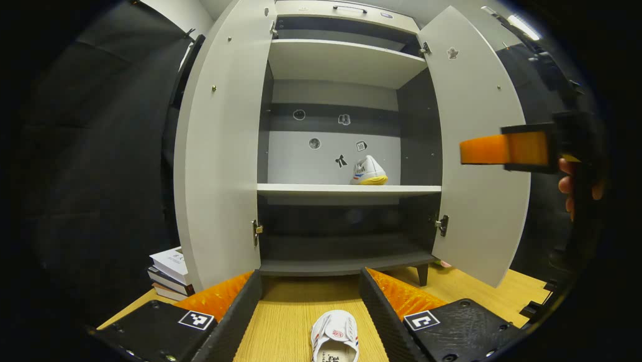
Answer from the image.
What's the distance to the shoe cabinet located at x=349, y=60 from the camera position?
~0.501 metres

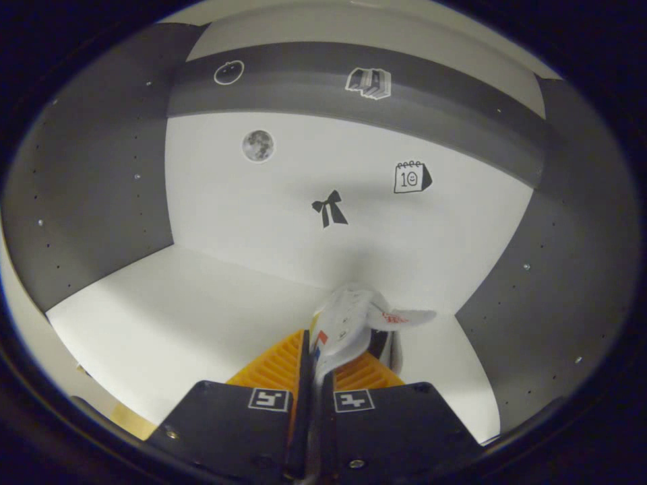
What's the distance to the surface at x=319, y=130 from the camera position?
~0.193 metres

